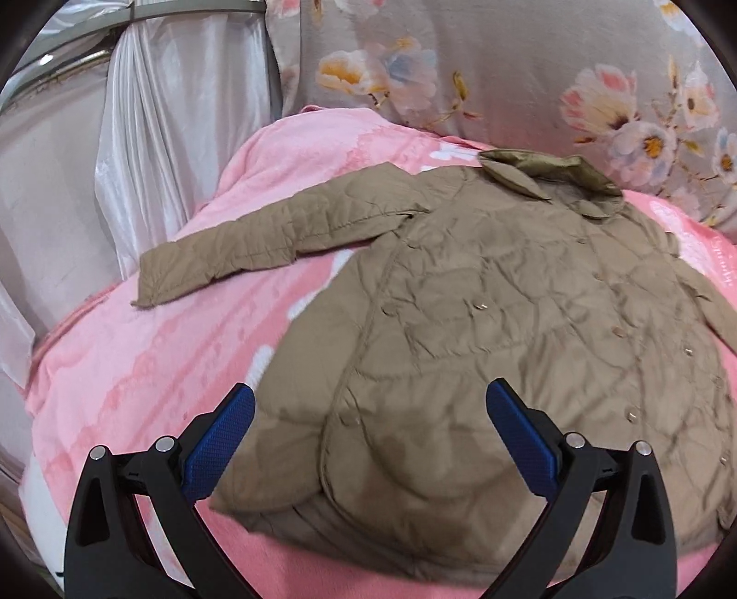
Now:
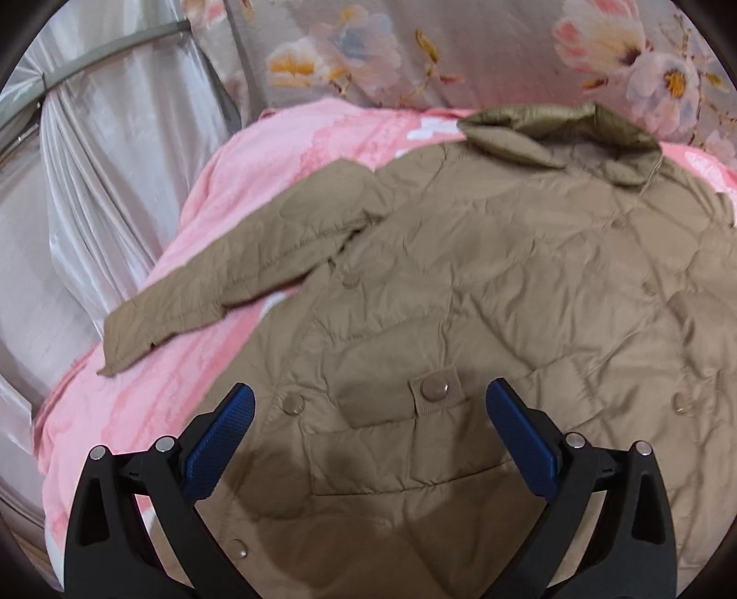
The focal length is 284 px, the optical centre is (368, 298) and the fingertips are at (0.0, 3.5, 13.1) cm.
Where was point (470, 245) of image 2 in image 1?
[489, 235]
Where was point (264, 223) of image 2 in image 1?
[328, 197]
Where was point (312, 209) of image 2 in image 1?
[376, 194]
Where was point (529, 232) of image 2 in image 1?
[523, 234]
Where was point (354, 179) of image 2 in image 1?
[402, 179]
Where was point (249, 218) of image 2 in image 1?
[307, 192]
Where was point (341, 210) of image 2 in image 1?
[398, 199]
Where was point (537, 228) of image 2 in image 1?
[528, 233]
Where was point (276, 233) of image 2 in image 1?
[344, 206]
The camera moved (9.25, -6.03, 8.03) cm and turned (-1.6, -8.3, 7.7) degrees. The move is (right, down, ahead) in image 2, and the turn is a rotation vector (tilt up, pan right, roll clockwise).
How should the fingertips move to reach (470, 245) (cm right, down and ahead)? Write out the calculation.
Same point in image 1: (489, 235)
Lens distortion: too large to triangulate
Depth by eye ≈ 18.2 cm
Right of the camera ≈ 6.9 cm
Down from the camera ≈ -3.6 cm
Offset = (right, down, depth) - fingertips = (6.9, -3.6, 18.2) - (0.0, 3.5, 13.1) = (6.9, -7.1, 5.1) cm
Would closing now pinch that exact spot? no
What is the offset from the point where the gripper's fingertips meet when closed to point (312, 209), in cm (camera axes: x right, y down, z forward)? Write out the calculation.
Same point in image 1: (376, 194)
Lens distortion: small
Corrected for the turn = (376, 194) rotated by (1.6, 8.3, -7.7) degrees = (403, 181)
Disparity in x = 403 - 312 = 91 px
Pixels from centre = 403 - 368 = 35 px
Depth = (focal length × move right - pixels from centre × move ahead) / disparity = (284 × 9.25 - 35 × 8.03) / 91 = (2627 - 281.05) / 91 = 2345.95 / 91 = 25.8 cm
Right of the camera ≈ -5.3 cm
Down from the camera ≈ -8.5 cm
Offset = (right, down, depth) - fingertips = (-5.3, -8.5, 25.8) - (0.0, 3.5, 13.1) = (-5.3, -12.0, 12.7) cm
Would closing now pinch that exact spot? no
